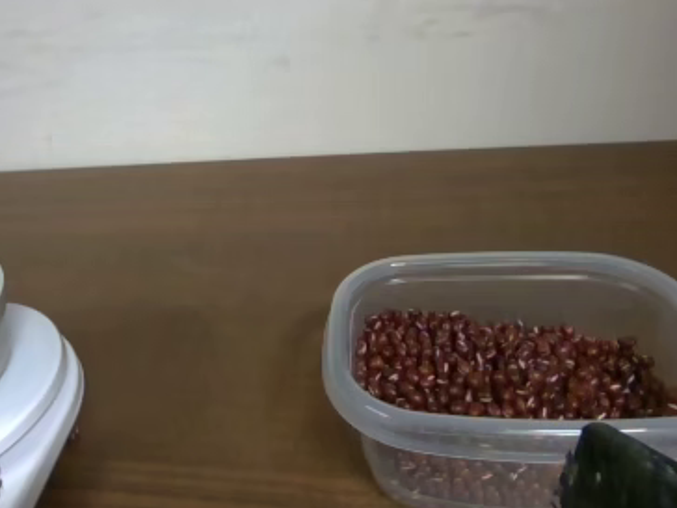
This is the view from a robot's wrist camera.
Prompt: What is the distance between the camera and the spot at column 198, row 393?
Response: about 346 mm

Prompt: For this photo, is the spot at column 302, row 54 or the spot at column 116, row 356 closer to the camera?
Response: the spot at column 116, row 356

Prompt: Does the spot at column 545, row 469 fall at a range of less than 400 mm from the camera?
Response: yes

